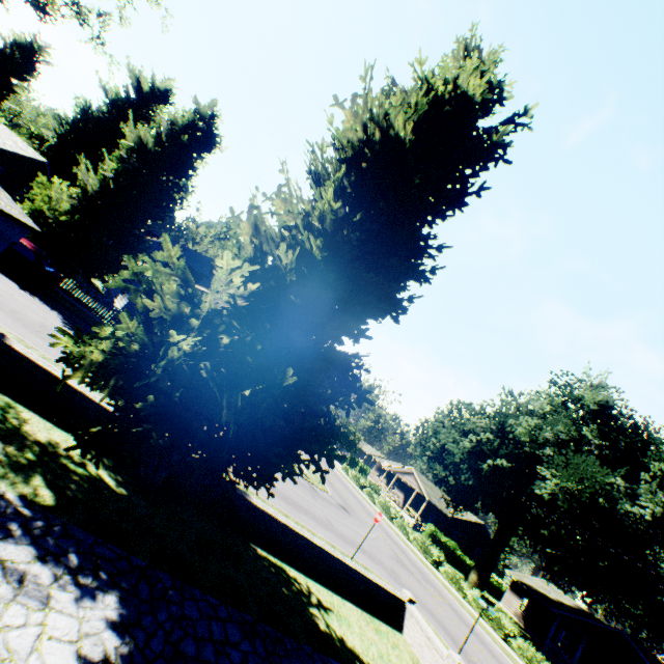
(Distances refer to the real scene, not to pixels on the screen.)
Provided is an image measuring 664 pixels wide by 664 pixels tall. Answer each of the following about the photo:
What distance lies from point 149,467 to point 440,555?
3048 centimetres

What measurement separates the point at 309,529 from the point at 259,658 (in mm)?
8333

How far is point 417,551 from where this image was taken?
30.2 m

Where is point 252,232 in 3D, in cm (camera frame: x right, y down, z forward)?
(-191, -238, 797)

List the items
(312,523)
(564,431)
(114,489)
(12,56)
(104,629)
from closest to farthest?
(104,629)
(114,489)
(312,523)
(564,431)
(12,56)

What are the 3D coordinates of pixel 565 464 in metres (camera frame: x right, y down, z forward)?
(20.89, 11.81, 29.64)

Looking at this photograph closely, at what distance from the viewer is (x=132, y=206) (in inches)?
822

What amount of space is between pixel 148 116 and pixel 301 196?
152 feet

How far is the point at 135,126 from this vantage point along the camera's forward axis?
41.8 metres

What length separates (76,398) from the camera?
329 inches

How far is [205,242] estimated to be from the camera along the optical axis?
218 feet

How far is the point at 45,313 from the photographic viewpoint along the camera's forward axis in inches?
577

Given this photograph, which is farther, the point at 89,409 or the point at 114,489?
the point at 89,409

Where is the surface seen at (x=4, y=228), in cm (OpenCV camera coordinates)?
(-476, -150, 482)

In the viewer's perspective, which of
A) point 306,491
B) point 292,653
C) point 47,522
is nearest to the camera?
point 47,522

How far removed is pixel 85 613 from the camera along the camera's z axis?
4465 mm

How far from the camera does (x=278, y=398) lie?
768 centimetres

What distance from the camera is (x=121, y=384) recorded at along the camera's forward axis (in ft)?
25.2

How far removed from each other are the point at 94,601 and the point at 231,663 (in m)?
2.46

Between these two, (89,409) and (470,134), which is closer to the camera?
(89,409)

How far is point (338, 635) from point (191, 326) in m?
8.60

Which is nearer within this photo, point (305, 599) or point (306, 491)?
point (305, 599)

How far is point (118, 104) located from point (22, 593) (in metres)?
52.6
